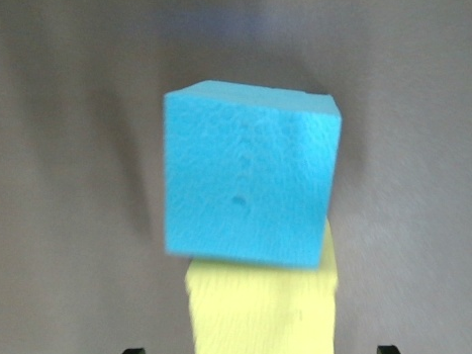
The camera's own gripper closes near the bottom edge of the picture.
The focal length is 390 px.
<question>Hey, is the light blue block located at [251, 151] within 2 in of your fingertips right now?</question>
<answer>No.</answer>
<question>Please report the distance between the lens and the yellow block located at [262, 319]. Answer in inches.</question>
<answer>About 6.1 in.</answer>
